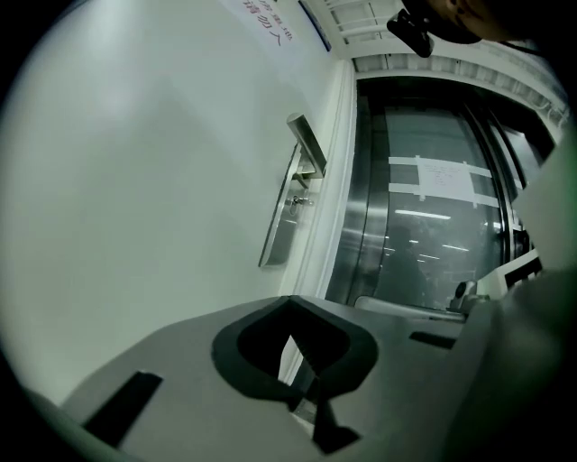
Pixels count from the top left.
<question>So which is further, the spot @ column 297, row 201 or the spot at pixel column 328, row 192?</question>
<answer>The spot at pixel column 328, row 192.</answer>
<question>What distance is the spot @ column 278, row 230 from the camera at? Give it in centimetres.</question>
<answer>24 cm.</answer>
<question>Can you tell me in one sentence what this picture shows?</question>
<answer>A wide-angle view past a dark-tipped gripper shows a pale door with a lever handle, next to a dark glass panel with a sheet of paper taped to it.</answer>
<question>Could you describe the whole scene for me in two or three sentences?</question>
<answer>The camera looks over a grey and black gripper toward a plain, pale door with a silver lever handle and reddish writing near its top. To the right is a dark-framed glass panel with a white sheet taped across it and reflections of lights in the glass. The fisheye lens darkens the corners, and part of the ceiling shows at the upper right.</answer>
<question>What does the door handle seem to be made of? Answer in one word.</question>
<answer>Metal</answer>
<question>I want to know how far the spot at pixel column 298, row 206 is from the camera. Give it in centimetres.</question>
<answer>28 cm.</answer>
